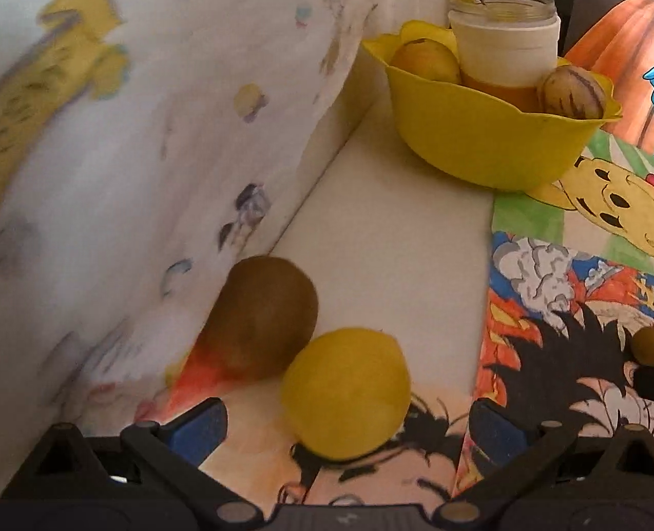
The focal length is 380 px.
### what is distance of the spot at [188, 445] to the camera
about 10.0 centimeters

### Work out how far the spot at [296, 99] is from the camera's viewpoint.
about 17.6 centimeters

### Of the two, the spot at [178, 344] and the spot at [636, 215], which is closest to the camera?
the spot at [178, 344]

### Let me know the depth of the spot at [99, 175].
about 7.3 centimeters

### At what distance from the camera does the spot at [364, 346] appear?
about 15.4 centimeters

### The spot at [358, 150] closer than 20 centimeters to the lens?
no

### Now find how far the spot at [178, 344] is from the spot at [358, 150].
about 24.5 centimeters

